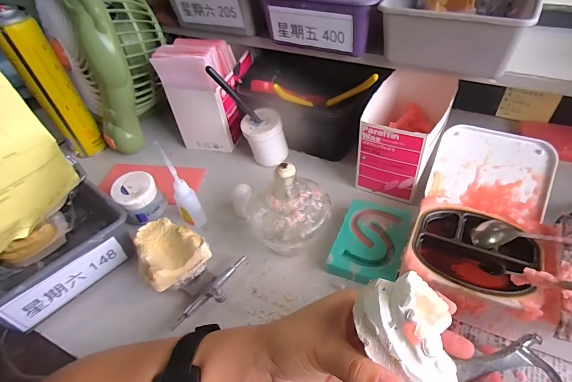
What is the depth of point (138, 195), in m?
0.404
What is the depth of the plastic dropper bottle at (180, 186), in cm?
40.2
